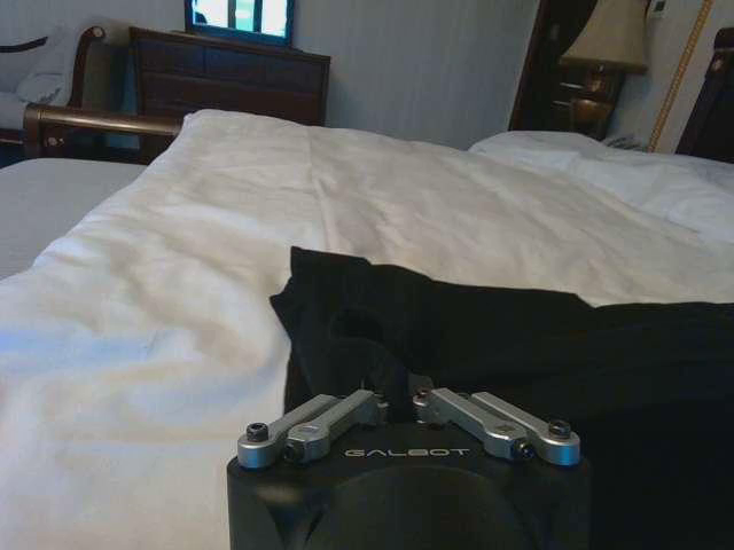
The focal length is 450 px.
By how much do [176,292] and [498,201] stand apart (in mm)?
653

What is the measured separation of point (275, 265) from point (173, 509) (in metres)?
0.27

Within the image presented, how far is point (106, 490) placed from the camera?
0.733 feet

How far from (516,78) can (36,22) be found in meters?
3.34

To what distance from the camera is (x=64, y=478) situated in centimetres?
22.6

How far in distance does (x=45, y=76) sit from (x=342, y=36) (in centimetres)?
186.2

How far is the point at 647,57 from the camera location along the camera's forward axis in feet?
7.67

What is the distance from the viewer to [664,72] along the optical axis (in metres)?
2.24

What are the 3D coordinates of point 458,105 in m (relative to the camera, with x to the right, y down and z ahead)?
(0.699, -1.376, 3.560)

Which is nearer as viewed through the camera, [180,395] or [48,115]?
[180,395]

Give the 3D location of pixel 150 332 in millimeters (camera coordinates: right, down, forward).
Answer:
(-158, 38, 326)

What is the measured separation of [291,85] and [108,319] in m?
2.80

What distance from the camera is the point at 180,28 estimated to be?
9.806 ft

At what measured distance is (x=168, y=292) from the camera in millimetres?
373

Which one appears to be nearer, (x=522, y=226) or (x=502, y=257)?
(x=502, y=257)

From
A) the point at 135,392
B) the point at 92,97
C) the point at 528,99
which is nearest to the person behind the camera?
the point at 135,392

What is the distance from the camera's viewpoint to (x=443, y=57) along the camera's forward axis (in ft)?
11.11

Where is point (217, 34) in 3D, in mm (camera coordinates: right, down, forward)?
(-1021, -1651, 3021)

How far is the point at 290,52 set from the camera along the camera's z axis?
2.74 metres

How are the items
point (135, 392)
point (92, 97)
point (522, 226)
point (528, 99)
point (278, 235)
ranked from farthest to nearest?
point (528, 99)
point (92, 97)
point (522, 226)
point (278, 235)
point (135, 392)

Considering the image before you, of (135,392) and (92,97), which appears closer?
(135,392)

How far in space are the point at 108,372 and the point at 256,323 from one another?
0.10 meters

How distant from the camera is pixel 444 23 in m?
3.29
